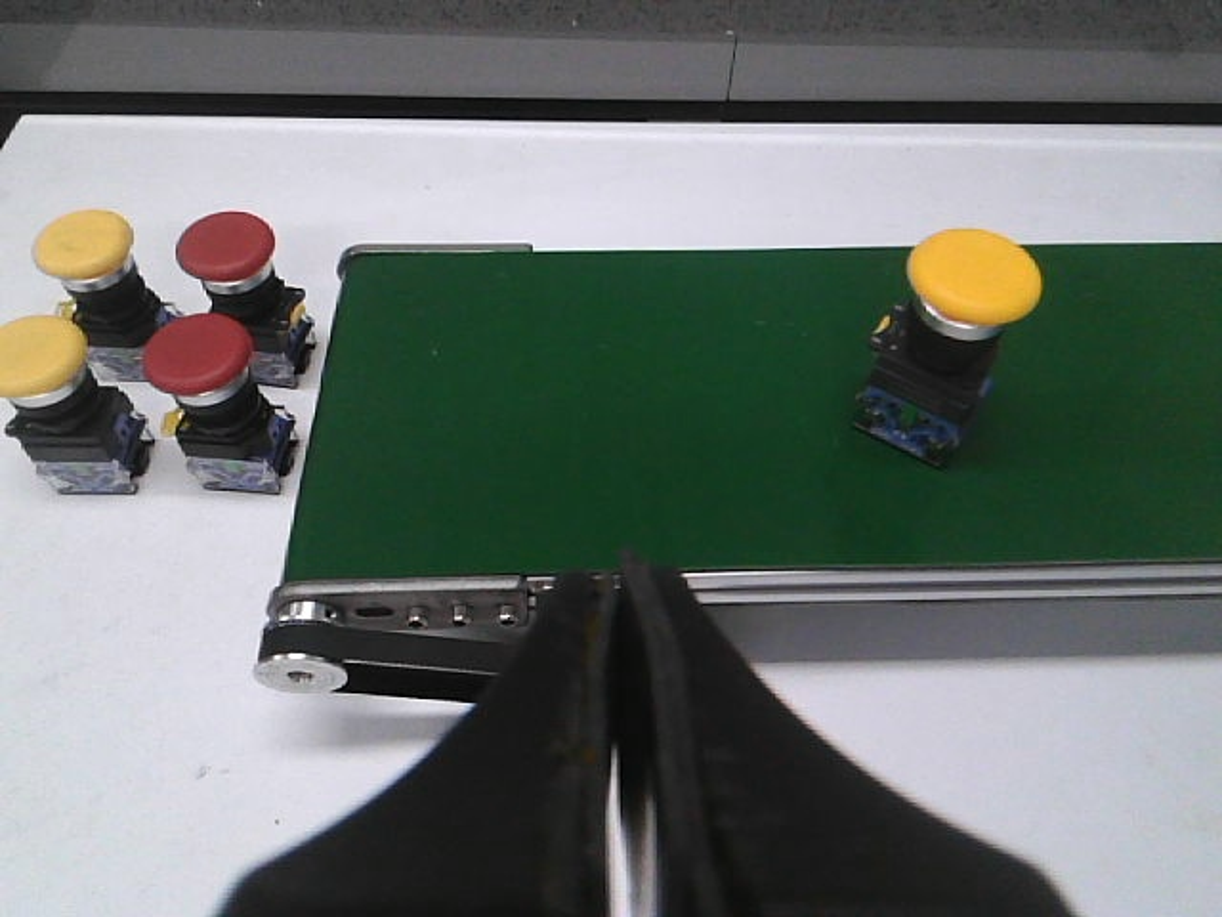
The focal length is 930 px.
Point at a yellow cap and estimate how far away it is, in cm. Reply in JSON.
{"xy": [974, 276], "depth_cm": 28.4}
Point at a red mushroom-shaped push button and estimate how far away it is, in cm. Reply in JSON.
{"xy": [197, 354], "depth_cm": 34.3}
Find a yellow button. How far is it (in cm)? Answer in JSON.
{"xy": [44, 348], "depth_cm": 34.3}
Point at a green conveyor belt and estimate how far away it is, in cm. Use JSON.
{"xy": [531, 411], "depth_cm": 33.8}
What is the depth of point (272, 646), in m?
0.281
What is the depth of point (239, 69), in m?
0.541
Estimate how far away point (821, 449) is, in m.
0.329
